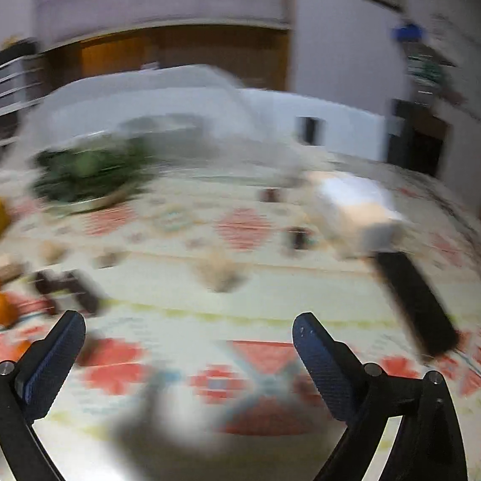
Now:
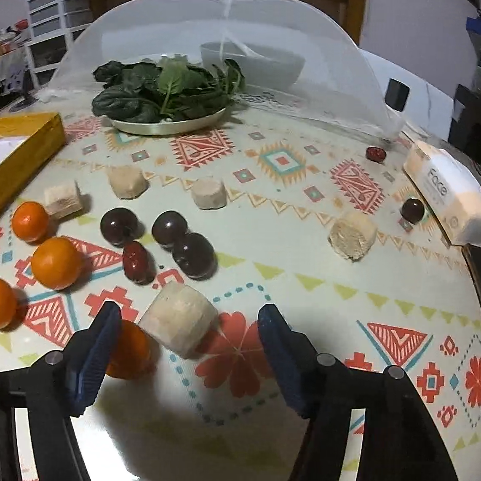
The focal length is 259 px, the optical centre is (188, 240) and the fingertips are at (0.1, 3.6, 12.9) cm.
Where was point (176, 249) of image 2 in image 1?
[78, 296]
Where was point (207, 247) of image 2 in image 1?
[97, 294]
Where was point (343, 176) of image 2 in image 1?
[230, 223]
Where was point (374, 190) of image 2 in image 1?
[262, 228]
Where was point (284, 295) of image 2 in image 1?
[153, 324]
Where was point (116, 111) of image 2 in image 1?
[48, 194]
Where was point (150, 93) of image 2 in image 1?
[72, 177]
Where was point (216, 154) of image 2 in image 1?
[118, 223]
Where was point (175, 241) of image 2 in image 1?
[79, 291]
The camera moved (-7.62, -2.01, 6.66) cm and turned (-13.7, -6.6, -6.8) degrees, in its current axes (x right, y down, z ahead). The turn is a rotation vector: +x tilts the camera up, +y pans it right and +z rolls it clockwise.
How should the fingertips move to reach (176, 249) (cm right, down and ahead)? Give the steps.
Match in image 1: (78, 296)
Lens distortion: too large to triangulate
Estimated depth ≈ 16.2 cm
Right of the camera = (x − centre x) × depth ÷ focal length = (176 − 188) × 16.2 ÷ 259 = -0.8 cm
Down from the camera = (y − centre y) × depth ÷ focal length = (249 − 240) × 16.2 ÷ 259 = 0.6 cm
Offset = (right, down, depth) − fingertips = (-0.8, 0.6, 16.2) − (0.1, 3.6, 12.9) = (-0.9, -3.0, 3.3) cm
Between the fingers? no
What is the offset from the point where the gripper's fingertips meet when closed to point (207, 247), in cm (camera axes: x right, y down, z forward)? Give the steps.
Match in image 1: (97, 294)
Lens distortion: too large to triangulate
Estimated depth ≈ 16.4 cm
Right of the camera = (x − centre x) × depth ÷ focal length = (207 − 188) × 16.4 ÷ 259 = 1.2 cm
Down from the camera = (y − centre y) × depth ÷ focal length = (247 − 240) × 16.4 ÷ 259 = 0.4 cm
Offset = (right, down, depth) − fingertips = (1.2, 0.4, 16.4) − (0.1, 3.6, 12.9) = (1.1, -3.2, 3.5) cm
Between the fingers? no
